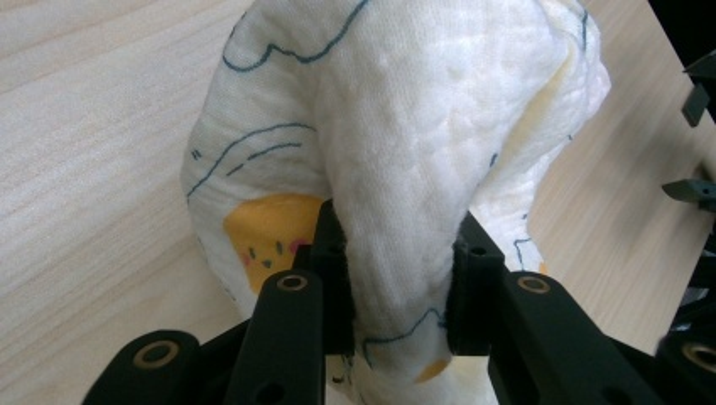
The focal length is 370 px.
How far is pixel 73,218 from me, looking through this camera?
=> It's about 12.9 cm away.
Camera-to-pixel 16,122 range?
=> Estimated at 12.5 cm.
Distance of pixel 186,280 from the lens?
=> It's roughly 14.1 cm from the lens.
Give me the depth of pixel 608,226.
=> The depth is 25.6 cm.
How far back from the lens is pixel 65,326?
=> 12.5 cm from the camera.
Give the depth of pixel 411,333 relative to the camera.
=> That's 8.1 cm.
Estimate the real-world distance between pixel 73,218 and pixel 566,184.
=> Best guess: 26.5 cm.
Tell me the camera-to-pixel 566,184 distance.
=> About 24.2 cm from the camera.
